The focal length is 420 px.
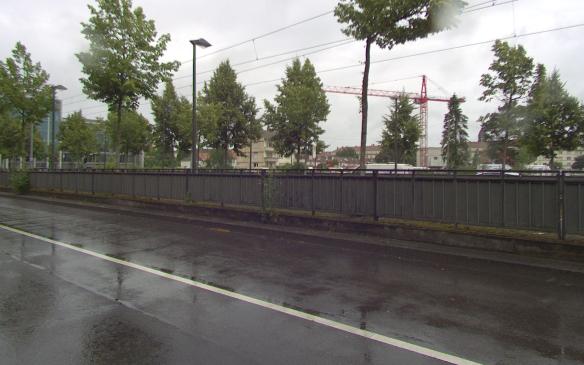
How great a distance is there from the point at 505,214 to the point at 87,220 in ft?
45.6

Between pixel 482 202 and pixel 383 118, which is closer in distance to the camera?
pixel 482 202

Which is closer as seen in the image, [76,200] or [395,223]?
[395,223]

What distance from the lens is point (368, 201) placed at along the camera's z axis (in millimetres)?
7877

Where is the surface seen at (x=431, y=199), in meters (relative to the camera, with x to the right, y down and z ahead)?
(2.32, 0.27, 7.09)

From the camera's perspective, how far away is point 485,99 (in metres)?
17.9

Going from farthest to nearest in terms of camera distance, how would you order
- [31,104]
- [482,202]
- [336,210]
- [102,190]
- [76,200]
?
[31,104] → [76,200] → [102,190] → [336,210] → [482,202]

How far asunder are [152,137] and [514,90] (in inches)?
1614

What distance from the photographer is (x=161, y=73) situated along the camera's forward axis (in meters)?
14.6

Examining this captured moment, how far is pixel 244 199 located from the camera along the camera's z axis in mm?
9918

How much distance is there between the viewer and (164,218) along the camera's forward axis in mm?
10735

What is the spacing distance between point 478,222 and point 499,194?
0.51 m

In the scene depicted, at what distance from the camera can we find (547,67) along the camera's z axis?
1632 cm

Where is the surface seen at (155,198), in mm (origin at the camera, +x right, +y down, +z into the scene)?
(-4146, 460, 12455)

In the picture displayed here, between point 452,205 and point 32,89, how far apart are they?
21.9m

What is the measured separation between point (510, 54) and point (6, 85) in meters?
23.6

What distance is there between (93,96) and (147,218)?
5548 millimetres

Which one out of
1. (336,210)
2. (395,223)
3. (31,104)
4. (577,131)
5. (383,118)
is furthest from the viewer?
(383,118)

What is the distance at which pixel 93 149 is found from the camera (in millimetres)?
65980

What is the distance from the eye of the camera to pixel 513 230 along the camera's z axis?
6456 millimetres

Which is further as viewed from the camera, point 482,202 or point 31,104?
point 31,104

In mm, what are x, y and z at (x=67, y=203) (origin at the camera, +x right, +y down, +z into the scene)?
(-8210, 738, 14851)

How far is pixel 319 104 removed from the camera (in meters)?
22.5
